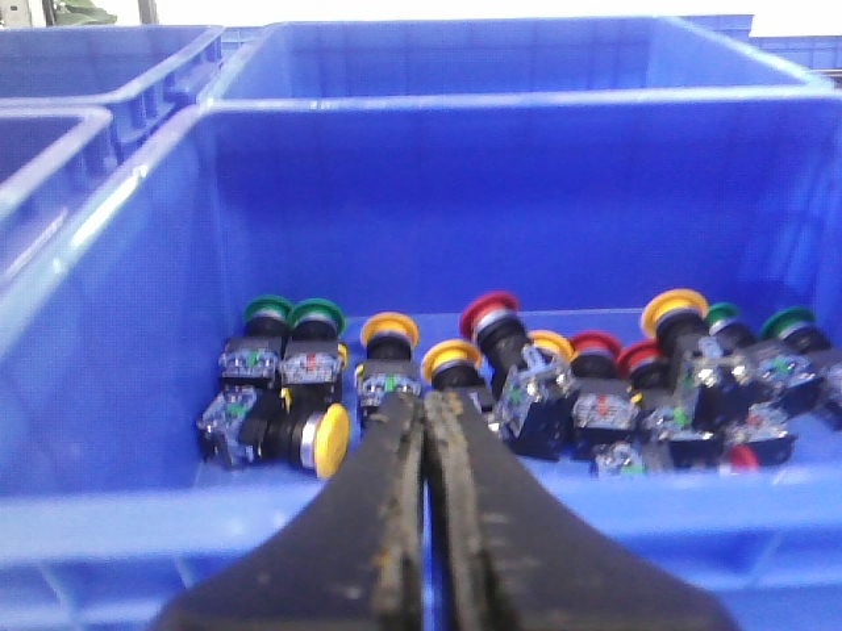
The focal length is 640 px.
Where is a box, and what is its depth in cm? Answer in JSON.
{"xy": [299, 59], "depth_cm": 68.8}
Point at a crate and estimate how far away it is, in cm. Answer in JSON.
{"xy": [586, 207], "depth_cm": 44.0}
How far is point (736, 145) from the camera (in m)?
0.42
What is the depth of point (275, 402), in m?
0.36
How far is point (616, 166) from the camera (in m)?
0.43
